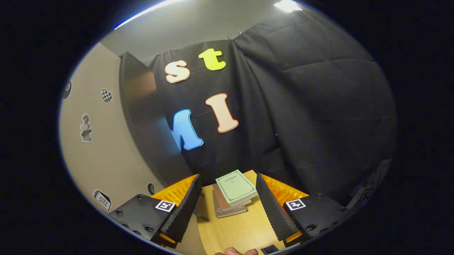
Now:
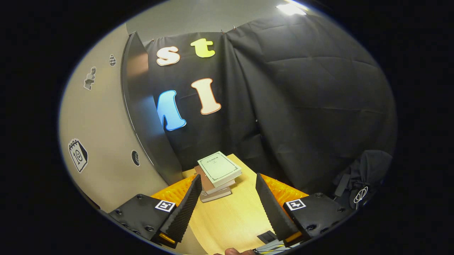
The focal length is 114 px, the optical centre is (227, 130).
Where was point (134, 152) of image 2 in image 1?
[149, 184]
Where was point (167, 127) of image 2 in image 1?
[185, 147]
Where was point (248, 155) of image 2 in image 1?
[269, 170]
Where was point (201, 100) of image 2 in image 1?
[217, 117]
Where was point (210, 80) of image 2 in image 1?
[224, 95]
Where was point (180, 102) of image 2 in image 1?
[195, 121]
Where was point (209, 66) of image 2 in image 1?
[221, 79]
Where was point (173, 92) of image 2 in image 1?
[188, 111]
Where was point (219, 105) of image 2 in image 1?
[236, 122]
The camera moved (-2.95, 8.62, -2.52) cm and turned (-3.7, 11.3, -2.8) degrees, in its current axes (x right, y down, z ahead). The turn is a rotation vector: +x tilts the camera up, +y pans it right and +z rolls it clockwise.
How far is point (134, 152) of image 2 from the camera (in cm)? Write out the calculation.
In image 1: (149, 184)
Lens distortion: too large to triangulate
Estimated depth ≈ 21.4 cm
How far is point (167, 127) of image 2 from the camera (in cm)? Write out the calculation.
In image 1: (185, 147)
Lens distortion: too large to triangulate
Estimated depth ≈ 70.1 cm
